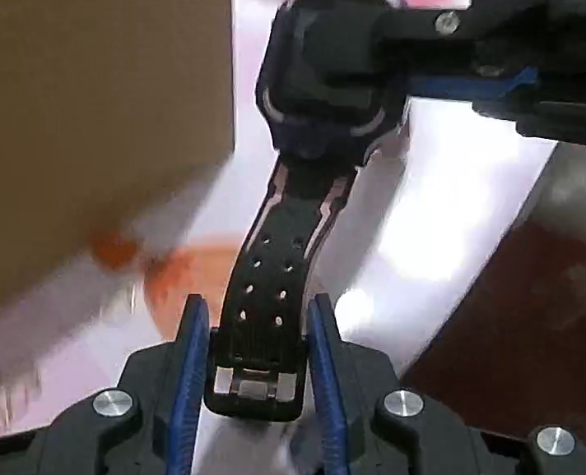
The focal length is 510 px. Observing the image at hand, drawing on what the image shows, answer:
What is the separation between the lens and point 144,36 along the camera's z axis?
15.9cm

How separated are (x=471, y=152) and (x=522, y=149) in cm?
2.8

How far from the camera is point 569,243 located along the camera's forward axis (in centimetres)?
27.4

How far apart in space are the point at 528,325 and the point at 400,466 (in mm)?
279

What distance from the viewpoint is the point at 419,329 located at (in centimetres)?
18.0

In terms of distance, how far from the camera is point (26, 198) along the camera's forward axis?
0.157 m

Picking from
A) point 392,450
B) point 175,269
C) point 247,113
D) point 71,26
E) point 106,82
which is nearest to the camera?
point 392,450

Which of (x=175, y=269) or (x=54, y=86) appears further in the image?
(x=175, y=269)

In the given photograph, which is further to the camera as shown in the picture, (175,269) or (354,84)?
(175,269)

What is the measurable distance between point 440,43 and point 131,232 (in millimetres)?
148

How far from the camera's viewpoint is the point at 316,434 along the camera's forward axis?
154 millimetres

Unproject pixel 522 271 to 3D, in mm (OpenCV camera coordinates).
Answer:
(147, 24, 301)

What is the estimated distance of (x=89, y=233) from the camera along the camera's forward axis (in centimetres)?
19.3

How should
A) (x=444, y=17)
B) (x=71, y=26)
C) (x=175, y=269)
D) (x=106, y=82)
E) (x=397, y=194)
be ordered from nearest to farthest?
(x=444, y=17) → (x=71, y=26) → (x=106, y=82) → (x=175, y=269) → (x=397, y=194)

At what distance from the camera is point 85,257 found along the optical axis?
0.193m

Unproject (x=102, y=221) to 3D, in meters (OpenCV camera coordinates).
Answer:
(-0.078, -0.006, 0.196)

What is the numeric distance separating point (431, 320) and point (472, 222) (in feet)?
0.175

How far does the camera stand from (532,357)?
312mm

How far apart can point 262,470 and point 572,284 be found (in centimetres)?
23.6

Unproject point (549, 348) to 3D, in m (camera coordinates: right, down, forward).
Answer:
(0.176, 0.079, 0.310)

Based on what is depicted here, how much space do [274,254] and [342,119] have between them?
0.037 meters

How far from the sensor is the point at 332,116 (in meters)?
0.120

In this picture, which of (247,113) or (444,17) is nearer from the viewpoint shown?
(444,17)
